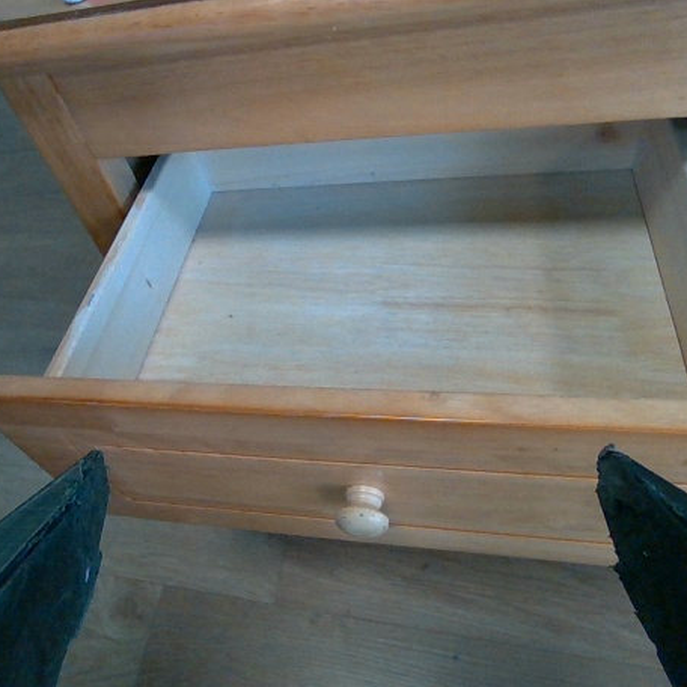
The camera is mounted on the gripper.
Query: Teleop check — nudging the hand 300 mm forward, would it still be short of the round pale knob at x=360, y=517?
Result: No.
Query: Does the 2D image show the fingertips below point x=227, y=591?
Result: No.
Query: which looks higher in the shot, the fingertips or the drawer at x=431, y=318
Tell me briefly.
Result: In the shot, the drawer at x=431, y=318 appears higher than the fingertips.
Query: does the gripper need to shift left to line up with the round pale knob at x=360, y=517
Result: No.
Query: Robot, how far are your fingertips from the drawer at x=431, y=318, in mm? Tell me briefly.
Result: 300 mm in a straight line.
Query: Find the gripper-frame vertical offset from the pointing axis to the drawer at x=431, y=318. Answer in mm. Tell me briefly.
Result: Go 116 mm down.
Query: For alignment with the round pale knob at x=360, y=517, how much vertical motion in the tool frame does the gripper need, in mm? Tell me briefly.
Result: Should be 141 mm down.
